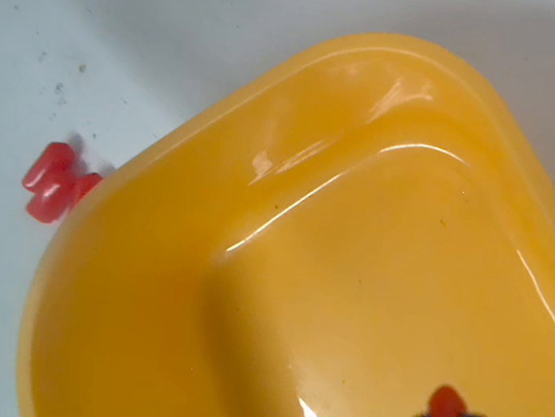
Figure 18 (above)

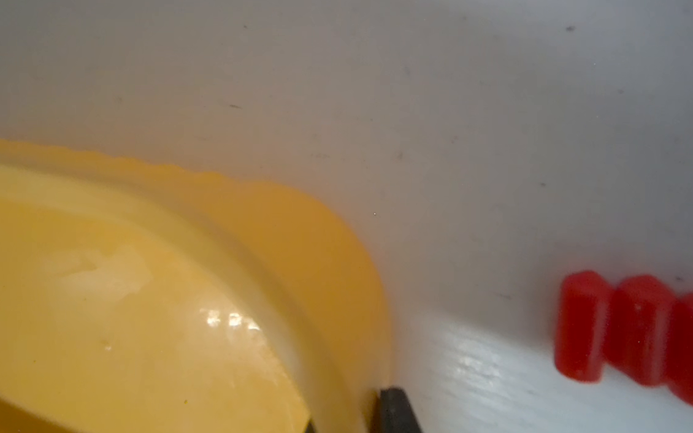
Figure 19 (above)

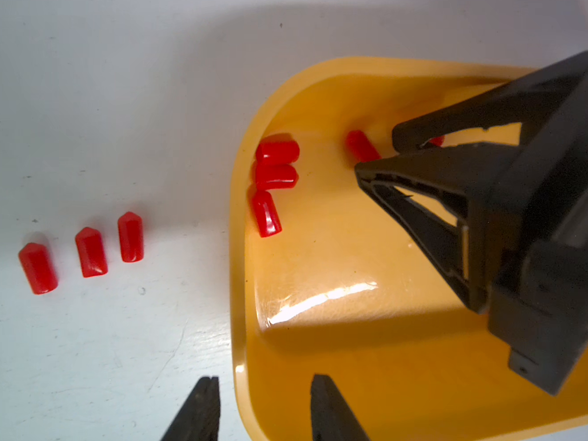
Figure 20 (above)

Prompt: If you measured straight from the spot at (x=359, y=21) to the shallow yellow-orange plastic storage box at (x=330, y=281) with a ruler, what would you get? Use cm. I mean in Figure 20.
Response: 14.4

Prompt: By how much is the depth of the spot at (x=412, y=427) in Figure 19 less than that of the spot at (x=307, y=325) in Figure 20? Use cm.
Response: 10.6

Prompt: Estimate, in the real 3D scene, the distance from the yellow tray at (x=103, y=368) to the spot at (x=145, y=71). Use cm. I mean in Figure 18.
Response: 13.0

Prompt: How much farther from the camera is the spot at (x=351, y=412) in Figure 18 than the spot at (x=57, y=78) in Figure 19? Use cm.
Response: 5.2

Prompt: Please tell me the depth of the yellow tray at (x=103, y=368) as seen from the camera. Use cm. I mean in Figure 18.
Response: 21.0

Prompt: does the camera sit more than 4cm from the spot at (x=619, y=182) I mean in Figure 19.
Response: Yes

